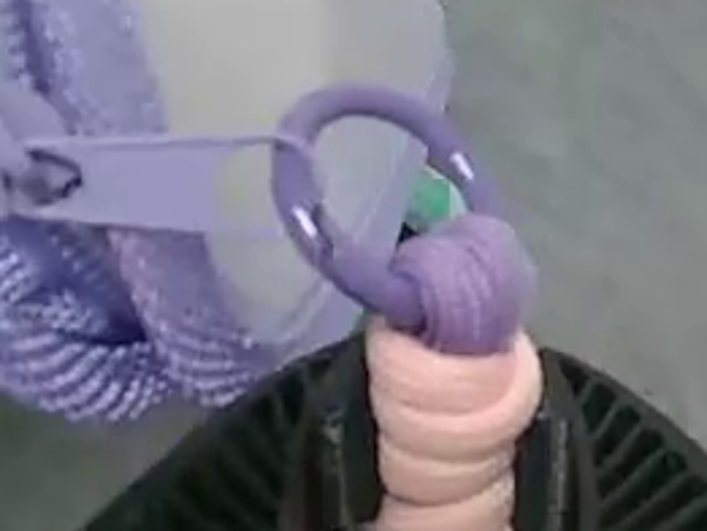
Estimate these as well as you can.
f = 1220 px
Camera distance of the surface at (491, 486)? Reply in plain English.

Roughly 12.2 cm from the viewpoint.

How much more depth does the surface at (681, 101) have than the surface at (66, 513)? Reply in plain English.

The surface at (681, 101) sits 13.6 cm further back.

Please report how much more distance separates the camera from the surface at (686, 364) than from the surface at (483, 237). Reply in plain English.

Roughly 28.8 cm.

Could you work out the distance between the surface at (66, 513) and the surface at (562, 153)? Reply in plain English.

Estimated: 19.9 cm.

